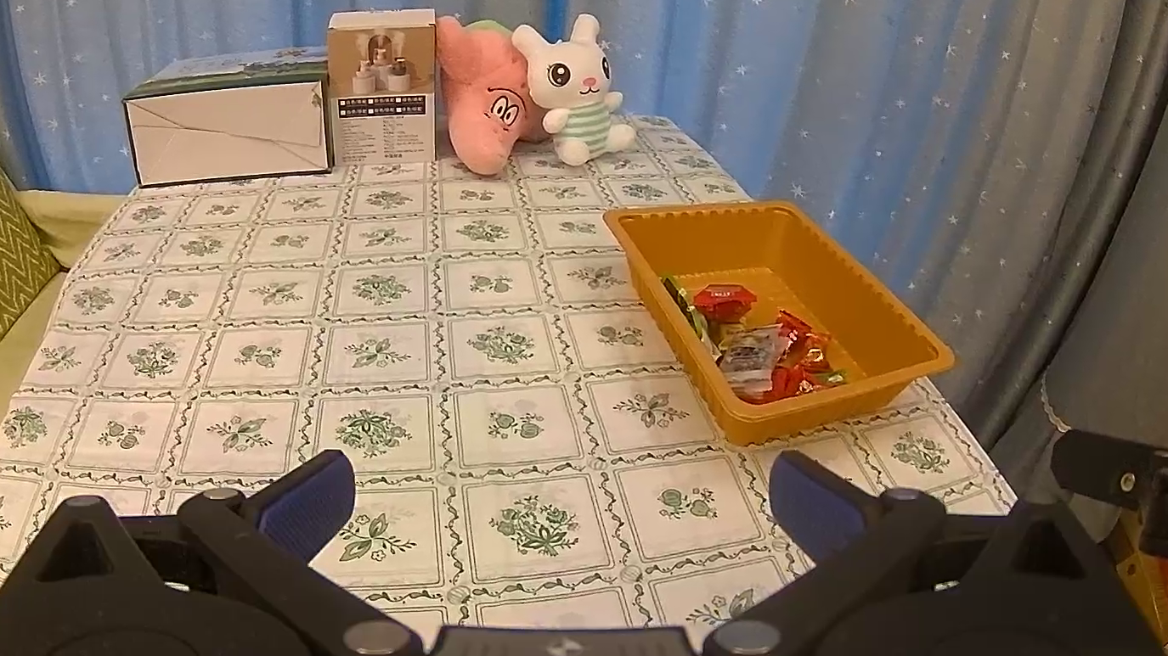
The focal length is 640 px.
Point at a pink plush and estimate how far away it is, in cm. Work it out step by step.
Pixel: (487, 106)
Edges: (444, 100), (528, 82)
Apparent size = √((528 − 444)² + (100 − 82)²) = 86 px
Physical size ≈ 11.2 cm
Depth = focal length × physical size ÷ apparent size = 640 × 11.2 ÷ 86 = 83.3 cm
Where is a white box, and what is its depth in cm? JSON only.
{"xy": [228, 140], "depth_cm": 70.1}
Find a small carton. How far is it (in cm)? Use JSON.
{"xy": [382, 98], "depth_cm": 74.4}
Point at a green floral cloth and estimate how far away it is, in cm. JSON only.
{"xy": [376, 344], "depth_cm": 51.0}
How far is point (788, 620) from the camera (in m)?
0.063
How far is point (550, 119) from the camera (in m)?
0.784
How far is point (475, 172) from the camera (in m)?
0.774
